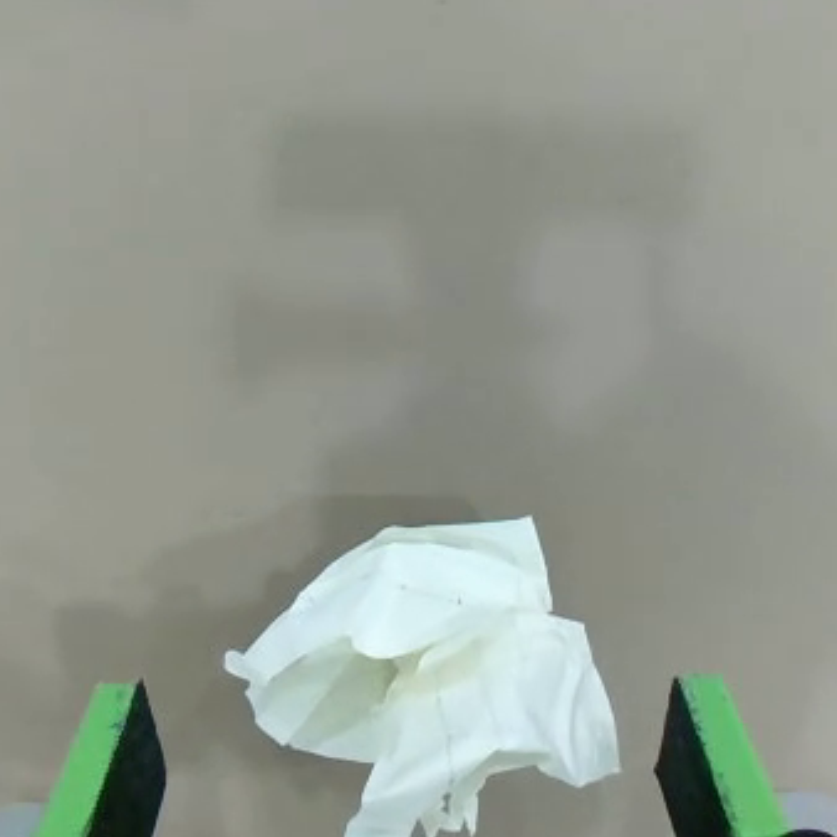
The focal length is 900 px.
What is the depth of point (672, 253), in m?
0.162
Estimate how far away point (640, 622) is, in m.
0.170
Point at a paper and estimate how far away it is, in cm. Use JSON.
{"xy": [422, 662], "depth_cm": 14.6}
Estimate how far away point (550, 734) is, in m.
0.138
